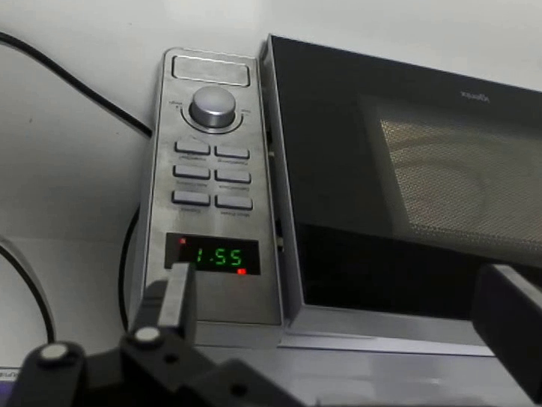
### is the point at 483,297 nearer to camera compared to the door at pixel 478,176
yes

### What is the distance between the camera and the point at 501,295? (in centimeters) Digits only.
15.2

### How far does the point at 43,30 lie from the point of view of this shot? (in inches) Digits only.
15.7

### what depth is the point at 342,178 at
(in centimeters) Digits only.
33.2

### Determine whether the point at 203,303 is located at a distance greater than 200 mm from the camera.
yes

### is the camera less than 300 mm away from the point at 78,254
no

